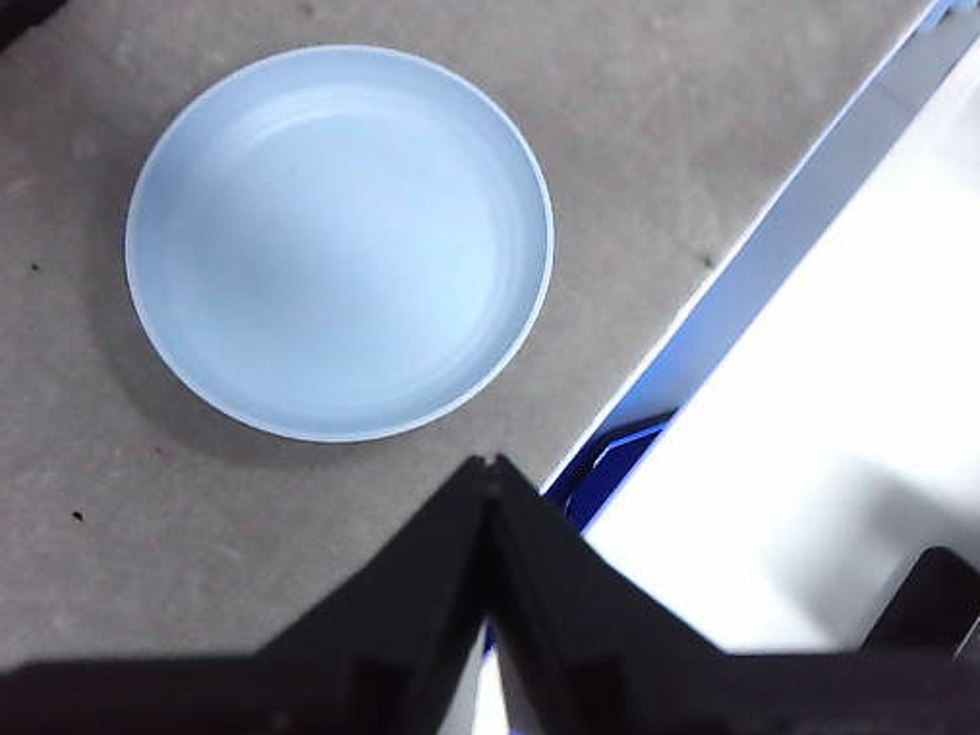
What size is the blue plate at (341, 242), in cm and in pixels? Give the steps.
Physical size ≈ 19.8 cm
Opposite edges: (126, 243), (551, 243)
Size in pixels = 551 − 126 = 425 px
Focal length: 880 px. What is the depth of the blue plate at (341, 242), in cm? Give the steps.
Depth = focal length × physical size / size in pixels = 880 × 19.8 / 425 = 41.0 cm
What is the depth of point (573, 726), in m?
0.069
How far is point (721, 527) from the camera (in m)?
0.405
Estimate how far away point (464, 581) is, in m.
0.099
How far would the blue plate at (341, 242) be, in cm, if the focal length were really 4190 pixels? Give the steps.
Depth = focal length × physical size / size in pixels = 4190 × 19.8 / 425 = 195.2 cm
